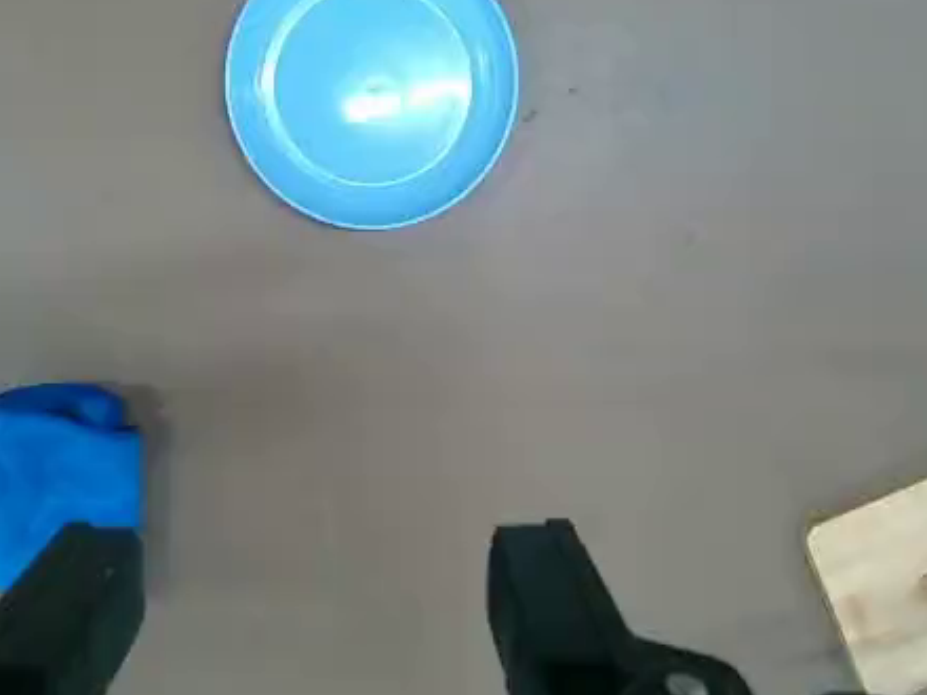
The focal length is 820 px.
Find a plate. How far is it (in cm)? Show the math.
Position in the image: (373, 47)
Edge pixels: (226, 80), (517, 80)
Size in pixels = 517 − 226 = 291 px
Real size ≈ 19.7 cm
Distance from the camera = focal length × real size ÷ size in pixels = 820 × 19.7 ÷ 291 = 55.5 cm
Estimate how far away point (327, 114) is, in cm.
56.8
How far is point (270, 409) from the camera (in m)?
0.602
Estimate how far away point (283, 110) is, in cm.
56.8
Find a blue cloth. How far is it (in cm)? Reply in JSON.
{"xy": [64, 447], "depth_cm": 57.0}
